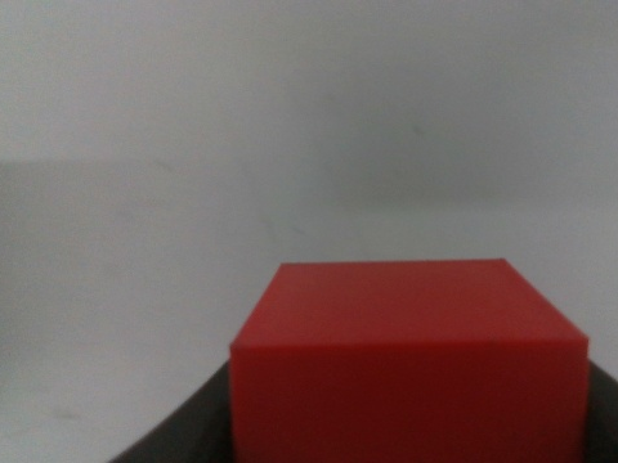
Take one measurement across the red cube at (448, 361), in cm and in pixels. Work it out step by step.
Physical span ≈ 5.9 cm
Edge pixels: (231, 361), (589, 361)
Apparent span = 589 - 231 = 358 px
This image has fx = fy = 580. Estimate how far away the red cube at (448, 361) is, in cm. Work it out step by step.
Depth = focal length × physical span / apparent span = 580 × 5.9 / 358 = 9.6 cm
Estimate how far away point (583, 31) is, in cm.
20.0
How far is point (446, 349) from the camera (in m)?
0.098
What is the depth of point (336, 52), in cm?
19.3
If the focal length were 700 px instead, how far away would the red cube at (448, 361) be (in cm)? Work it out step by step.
Depth = focal length × physical span / apparent span = 700 × 5.9 / 358 = 11.5 cm
